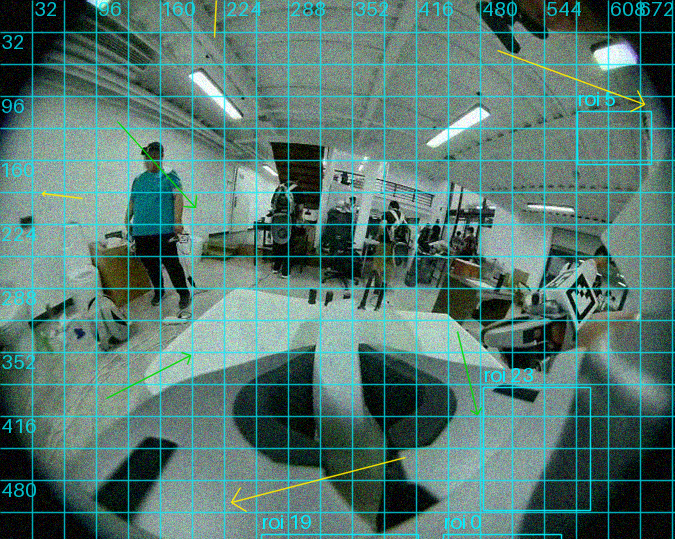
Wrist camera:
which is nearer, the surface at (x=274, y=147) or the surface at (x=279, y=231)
surface at (x=279, y=231)
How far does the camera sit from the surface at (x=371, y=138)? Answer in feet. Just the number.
8.4
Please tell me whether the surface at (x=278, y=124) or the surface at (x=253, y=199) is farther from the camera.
surface at (x=253, y=199)
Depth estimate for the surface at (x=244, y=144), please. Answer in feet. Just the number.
8.6
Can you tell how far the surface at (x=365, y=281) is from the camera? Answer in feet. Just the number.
9.8
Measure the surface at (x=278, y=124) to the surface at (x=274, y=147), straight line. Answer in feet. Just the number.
2.6
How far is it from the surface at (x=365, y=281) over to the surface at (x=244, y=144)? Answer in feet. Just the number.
12.7
